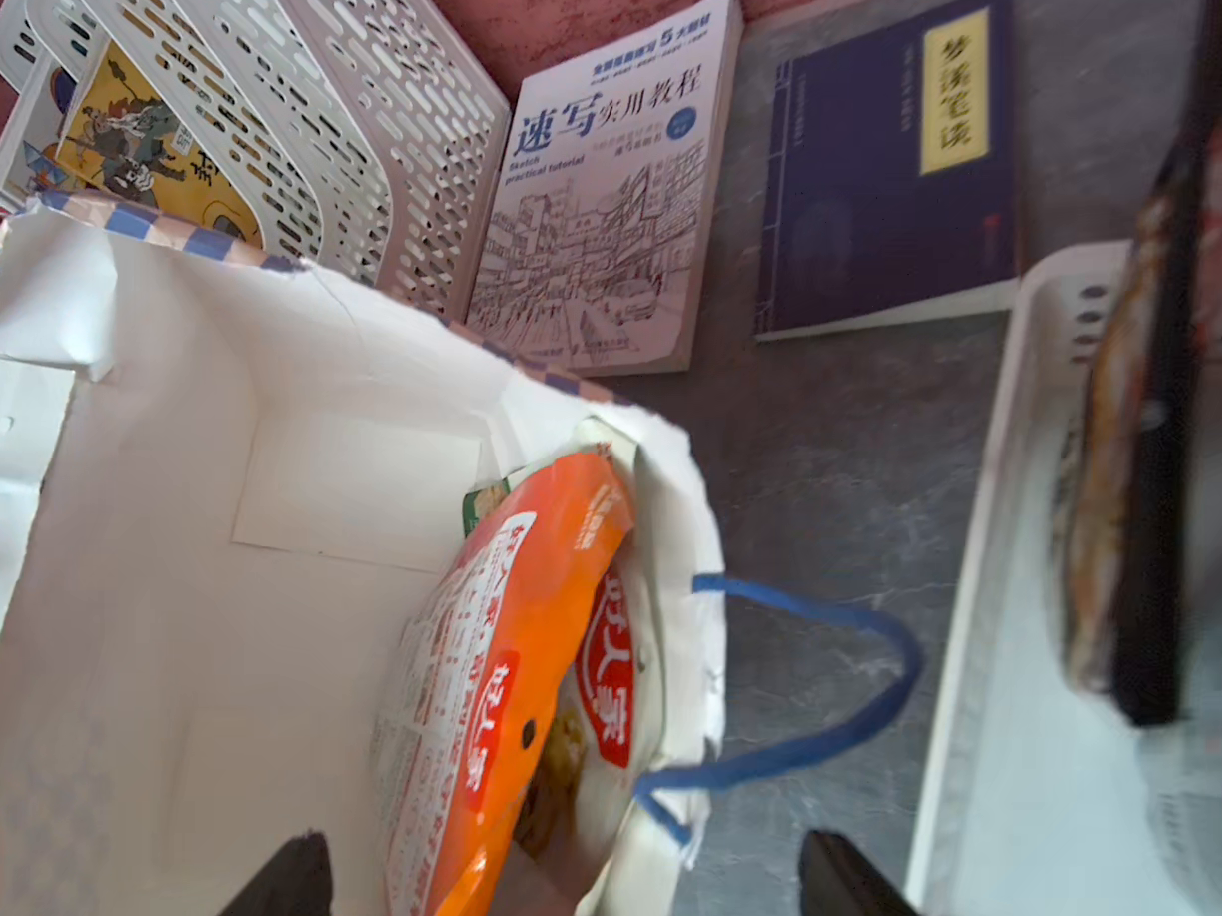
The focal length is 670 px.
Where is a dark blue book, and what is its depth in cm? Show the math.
Pixel: (888, 242)
Endpoints: (769, 162), (1015, 157)
Apparent size = √((1015 − 769)² + (162 − 157)²) = 246 px
Real size ≈ 13.2 cm
Depth = focal length × real size ÷ apparent size = 670 × 13.2 ÷ 246 = 36.0 cm
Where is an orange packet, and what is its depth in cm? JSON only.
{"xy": [489, 645], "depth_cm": 17.3}
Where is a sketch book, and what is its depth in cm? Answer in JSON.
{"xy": [609, 175], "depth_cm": 49.5}
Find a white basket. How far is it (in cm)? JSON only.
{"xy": [1041, 883], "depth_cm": 26.7}
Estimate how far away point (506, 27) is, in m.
0.560
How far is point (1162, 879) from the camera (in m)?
0.250
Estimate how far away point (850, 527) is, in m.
0.346
